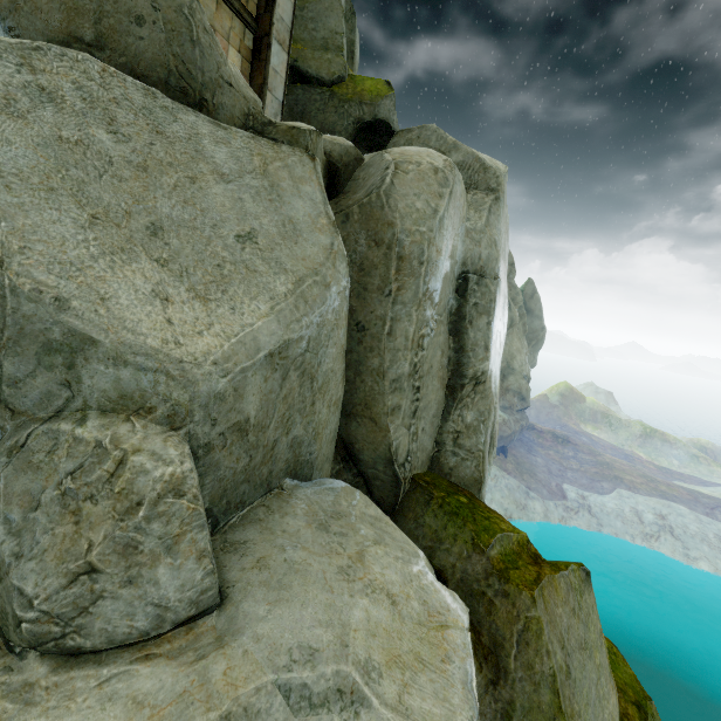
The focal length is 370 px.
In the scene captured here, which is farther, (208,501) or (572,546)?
(572,546)

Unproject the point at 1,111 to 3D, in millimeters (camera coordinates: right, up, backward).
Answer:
(-2802, 1946, -2930)

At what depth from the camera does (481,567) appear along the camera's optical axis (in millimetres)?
6388

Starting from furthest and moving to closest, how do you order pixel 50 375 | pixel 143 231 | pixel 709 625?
pixel 709 625
pixel 143 231
pixel 50 375

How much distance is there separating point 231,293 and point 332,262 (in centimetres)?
147

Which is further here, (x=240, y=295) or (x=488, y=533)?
(x=488, y=533)

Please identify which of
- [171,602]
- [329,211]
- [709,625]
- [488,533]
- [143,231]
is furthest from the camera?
[709,625]

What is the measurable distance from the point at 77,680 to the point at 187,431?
1.60 m

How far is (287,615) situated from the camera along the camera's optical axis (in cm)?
286

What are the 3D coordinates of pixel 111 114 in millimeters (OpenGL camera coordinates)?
(-2385, 2367, -3590)

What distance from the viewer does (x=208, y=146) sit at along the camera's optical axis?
13.9 feet

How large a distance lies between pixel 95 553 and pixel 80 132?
350cm

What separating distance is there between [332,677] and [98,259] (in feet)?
11.8

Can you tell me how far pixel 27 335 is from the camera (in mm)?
2676

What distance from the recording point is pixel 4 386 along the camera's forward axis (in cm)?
270

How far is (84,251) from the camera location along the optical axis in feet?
9.97

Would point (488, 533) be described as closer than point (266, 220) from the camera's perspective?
No

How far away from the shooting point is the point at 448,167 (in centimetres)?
705

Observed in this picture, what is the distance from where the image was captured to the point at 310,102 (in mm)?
11553

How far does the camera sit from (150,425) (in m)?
2.92

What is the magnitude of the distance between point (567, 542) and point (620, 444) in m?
35.1

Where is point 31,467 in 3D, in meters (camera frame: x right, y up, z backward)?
(-2.29, -0.74, -2.62)

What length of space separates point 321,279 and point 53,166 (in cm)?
262
